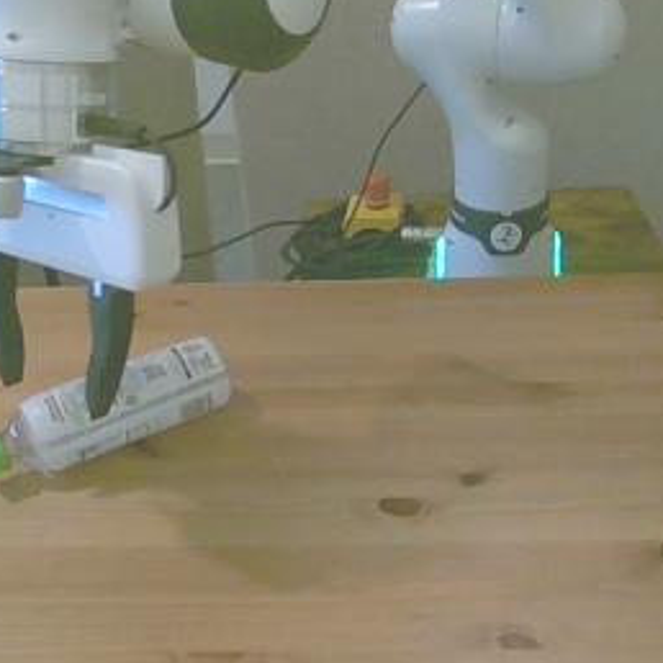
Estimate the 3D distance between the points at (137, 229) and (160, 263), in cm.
2.9
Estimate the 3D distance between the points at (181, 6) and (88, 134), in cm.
9.3
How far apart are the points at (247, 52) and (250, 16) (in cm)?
2.3
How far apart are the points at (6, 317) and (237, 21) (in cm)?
27.0
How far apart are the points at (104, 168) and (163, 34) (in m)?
0.10
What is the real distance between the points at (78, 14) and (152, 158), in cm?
9.4
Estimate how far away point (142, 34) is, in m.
0.62
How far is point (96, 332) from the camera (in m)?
0.64
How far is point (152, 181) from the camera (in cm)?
57.7
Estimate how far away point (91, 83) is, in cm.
59.3
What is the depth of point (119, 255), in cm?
58.5
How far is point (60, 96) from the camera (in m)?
0.58
